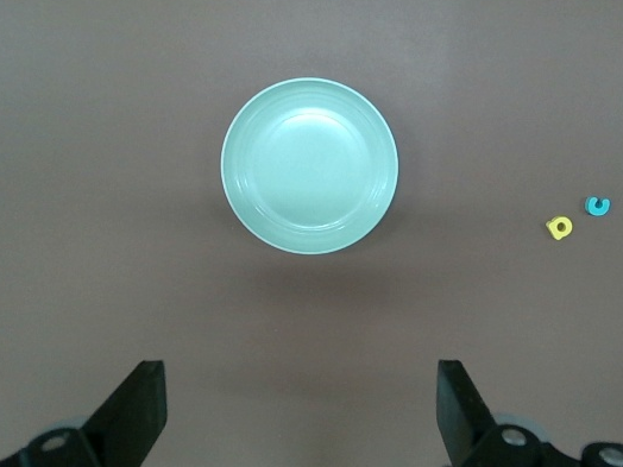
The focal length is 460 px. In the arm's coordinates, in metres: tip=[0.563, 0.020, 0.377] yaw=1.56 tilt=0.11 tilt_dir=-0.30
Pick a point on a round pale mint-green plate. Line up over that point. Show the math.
Round pale mint-green plate: pixel (308, 168)
Going straight down, the gripper lands at: (333, 185)
Offset right in the picture ~ -0.028 m
Offset up in the picture ~ 0.022 m
Picture right, in the arm's axes = (cos(yaw), sin(yaw)) = (cos(1.56), sin(1.56)) = (0.011, 1.000)
Picture up, in the arm's axes = (-sin(yaw), cos(yaw)) = (-1.000, 0.011)
Move = offset right * picture right + offset up * picture up = -0.028 * (0.011, 1.000) + 0.022 * (-1.000, 0.011) = (-0.022, -0.028) m
New position = tip + move = (0.563, 0.020) + (-0.022, -0.028) = (0.541, -0.008) m
Distance to move = sqrt((-0.022)**2 + (-0.028)**2) = 0.036 m
Lined up before moving (within 0.02 m)? 0.036 >= 0.02, so no
